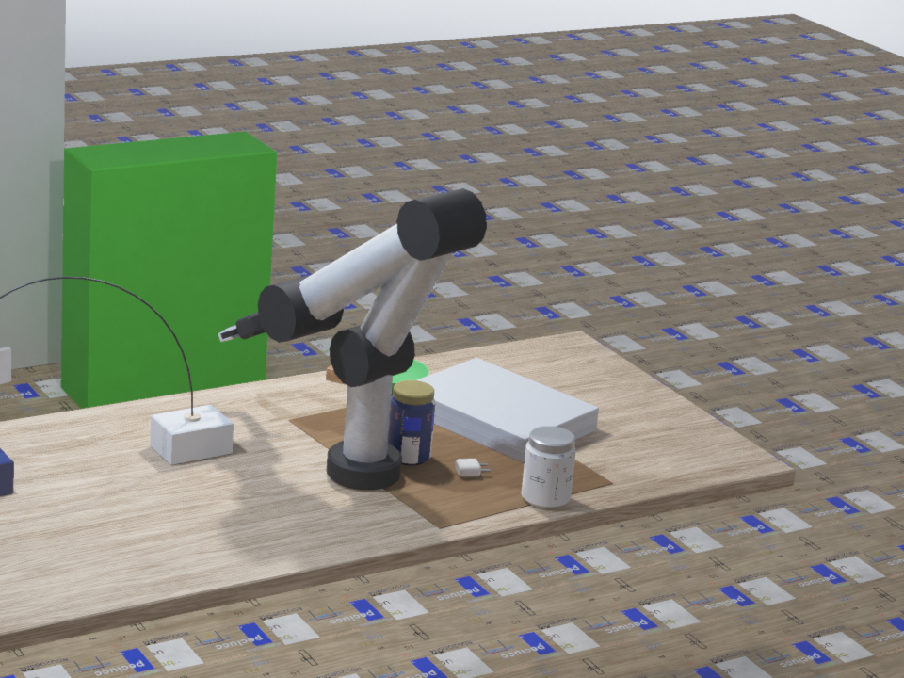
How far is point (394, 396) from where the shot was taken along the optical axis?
10.762ft

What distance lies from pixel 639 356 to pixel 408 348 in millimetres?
2618

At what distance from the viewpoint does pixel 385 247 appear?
9.985 ft

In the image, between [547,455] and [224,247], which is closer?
[547,455]

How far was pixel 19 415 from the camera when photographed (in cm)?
511.1

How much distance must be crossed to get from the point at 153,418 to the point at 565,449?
2.004ft

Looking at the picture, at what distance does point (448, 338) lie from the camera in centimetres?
575.0

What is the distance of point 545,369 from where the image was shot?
369.0 centimetres

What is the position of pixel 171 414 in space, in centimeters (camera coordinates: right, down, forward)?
(-41.5, 11.2, 328.3)

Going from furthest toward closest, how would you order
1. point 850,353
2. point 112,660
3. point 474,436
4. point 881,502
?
point 850,353 → point 881,502 → point 112,660 → point 474,436

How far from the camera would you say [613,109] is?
25.724 ft

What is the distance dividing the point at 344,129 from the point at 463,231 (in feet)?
14.498

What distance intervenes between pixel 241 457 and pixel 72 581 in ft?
1.475

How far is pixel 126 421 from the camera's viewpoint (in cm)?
337.3

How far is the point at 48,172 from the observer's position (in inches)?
204.65

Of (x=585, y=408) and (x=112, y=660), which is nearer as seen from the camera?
(x=585, y=408)

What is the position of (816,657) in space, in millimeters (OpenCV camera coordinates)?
(719, 628, 4371)
